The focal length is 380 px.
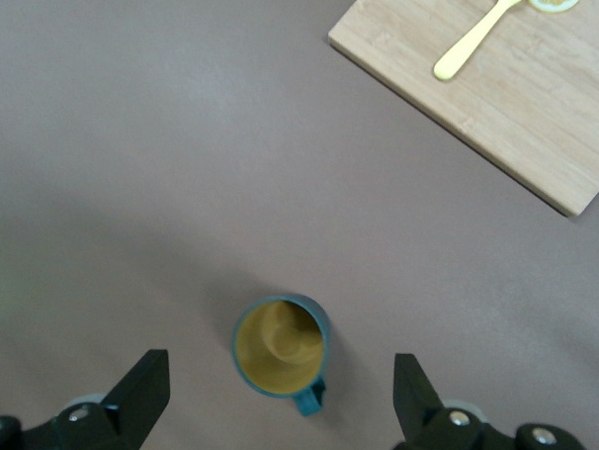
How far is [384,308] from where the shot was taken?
1.324ft

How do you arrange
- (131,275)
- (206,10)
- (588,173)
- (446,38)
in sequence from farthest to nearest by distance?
(206,10) → (131,275) → (446,38) → (588,173)

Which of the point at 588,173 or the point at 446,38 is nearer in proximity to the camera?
the point at 588,173

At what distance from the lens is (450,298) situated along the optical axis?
0.395 m

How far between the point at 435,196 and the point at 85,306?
42.0 centimetres

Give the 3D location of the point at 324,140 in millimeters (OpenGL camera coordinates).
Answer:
(29, 95, -435)

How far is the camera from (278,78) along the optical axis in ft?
1.483

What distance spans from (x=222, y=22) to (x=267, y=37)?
0.200ft

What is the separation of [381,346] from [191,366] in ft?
0.687

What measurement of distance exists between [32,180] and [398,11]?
0.485m

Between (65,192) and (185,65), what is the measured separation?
214mm

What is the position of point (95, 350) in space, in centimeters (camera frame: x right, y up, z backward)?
(-23.6, -14.5, -44.3)

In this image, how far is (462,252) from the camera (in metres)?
0.399

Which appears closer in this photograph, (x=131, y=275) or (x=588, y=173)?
(x=588, y=173)

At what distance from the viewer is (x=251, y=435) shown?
0.407 meters

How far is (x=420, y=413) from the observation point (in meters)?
0.114

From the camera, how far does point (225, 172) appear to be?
17.59 inches

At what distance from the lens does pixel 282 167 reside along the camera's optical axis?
1.437 feet

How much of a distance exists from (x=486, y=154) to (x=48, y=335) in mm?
537

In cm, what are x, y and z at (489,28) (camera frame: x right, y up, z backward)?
(20.3, 21.0, -40.4)

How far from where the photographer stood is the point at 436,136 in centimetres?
41.8

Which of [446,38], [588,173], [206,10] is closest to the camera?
[588,173]

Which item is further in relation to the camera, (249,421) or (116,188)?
(116,188)
